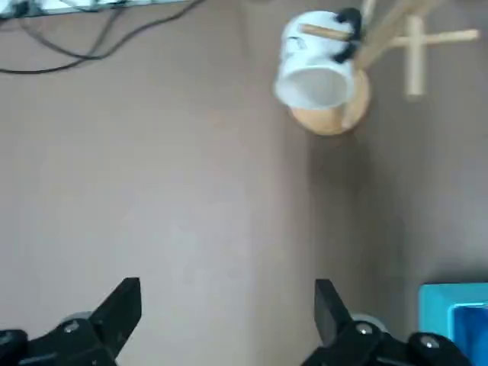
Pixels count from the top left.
the white mug at (x=316, y=64) target offset from the fingertips (inches; use signs: + is right and down and forward)	[+3.3, -6.5, +7.8]
